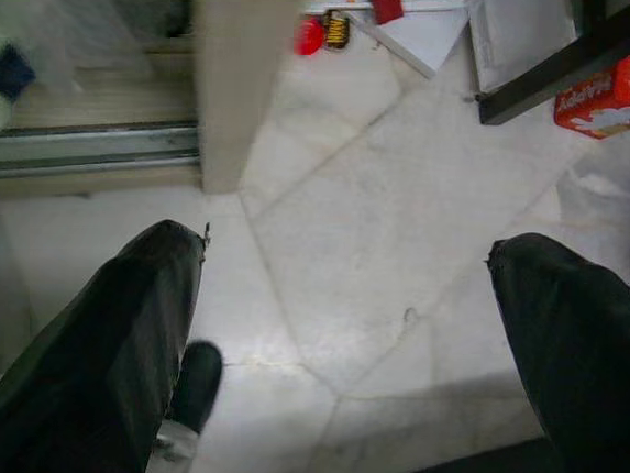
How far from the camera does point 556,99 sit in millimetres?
785

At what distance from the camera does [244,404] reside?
0.64 m

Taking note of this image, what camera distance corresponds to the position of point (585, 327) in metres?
0.07

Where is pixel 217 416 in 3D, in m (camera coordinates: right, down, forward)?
(-0.138, 0.254, 0.632)

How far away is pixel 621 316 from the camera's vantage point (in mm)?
65

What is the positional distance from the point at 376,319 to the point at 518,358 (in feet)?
2.02

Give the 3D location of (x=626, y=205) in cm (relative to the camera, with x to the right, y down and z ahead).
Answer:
(57.4, -5.8, 82.4)

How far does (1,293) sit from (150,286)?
65.1cm

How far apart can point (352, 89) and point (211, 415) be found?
52.7 cm

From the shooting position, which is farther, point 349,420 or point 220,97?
point 349,420

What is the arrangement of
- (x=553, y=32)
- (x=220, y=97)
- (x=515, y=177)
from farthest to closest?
(x=515, y=177)
(x=553, y=32)
(x=220, y=97)

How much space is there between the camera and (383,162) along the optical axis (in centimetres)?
70.7

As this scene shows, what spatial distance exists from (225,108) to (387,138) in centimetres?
45.3

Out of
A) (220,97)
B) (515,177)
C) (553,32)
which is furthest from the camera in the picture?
(515,177)

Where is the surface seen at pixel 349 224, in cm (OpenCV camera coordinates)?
(5.3, -1.8, 69.0)

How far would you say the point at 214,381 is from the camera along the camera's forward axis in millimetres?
625

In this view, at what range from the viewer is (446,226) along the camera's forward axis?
28.72 inches

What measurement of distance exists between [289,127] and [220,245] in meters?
0.20

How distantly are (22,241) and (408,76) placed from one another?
0.62m

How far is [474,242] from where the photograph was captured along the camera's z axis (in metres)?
0.74

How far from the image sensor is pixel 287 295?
66.8cm

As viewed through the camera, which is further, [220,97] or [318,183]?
[318,183]

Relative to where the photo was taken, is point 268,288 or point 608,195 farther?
point 608,195
